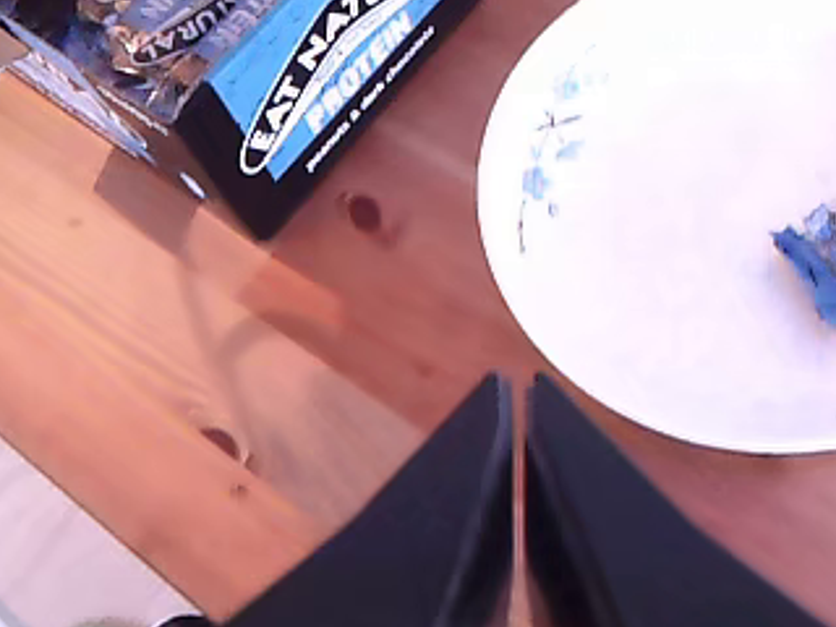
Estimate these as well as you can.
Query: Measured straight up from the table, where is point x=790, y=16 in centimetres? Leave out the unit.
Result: 2.0
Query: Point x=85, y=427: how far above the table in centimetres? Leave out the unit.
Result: 0.0
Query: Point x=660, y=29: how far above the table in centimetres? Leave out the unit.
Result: 2.3
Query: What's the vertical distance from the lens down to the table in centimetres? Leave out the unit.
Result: 38.1
